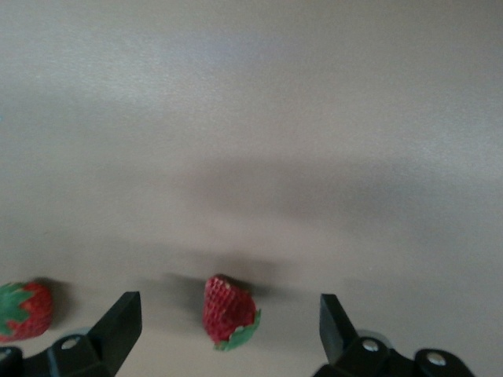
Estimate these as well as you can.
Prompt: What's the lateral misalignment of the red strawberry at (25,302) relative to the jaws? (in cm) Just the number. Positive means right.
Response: -11.0

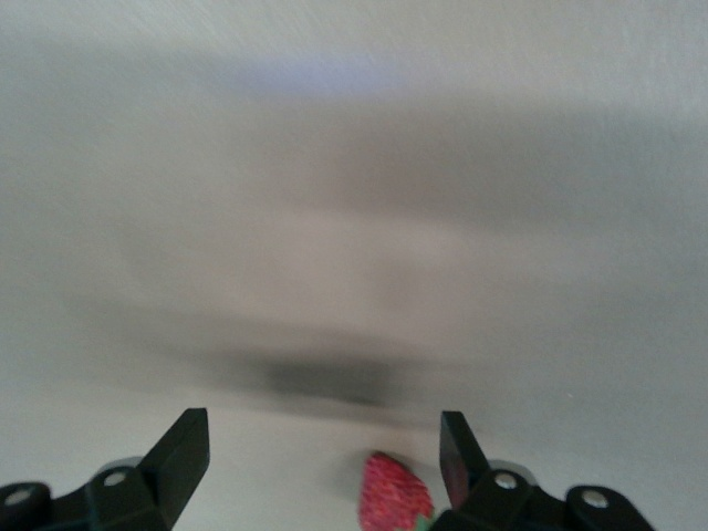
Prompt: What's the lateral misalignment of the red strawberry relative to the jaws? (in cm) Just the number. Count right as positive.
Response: +2.6

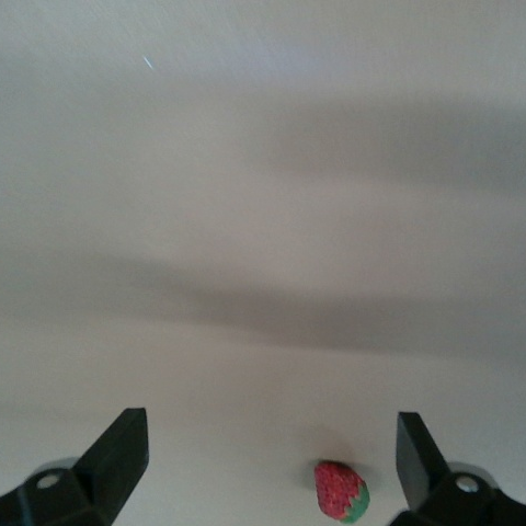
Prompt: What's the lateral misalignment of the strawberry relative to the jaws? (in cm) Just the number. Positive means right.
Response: +3.6

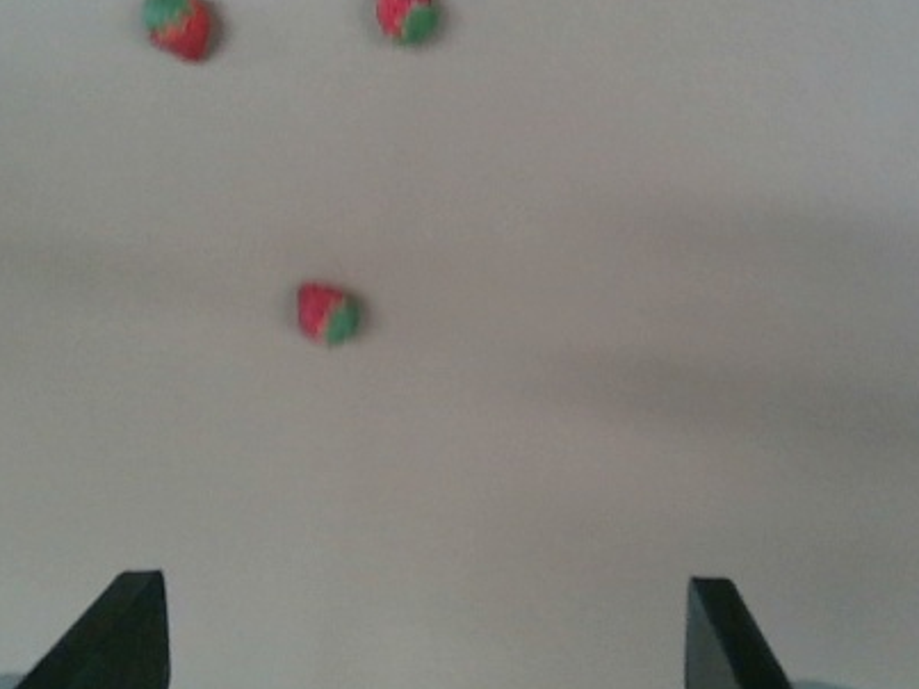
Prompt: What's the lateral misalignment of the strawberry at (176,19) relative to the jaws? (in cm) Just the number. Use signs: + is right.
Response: -14.4

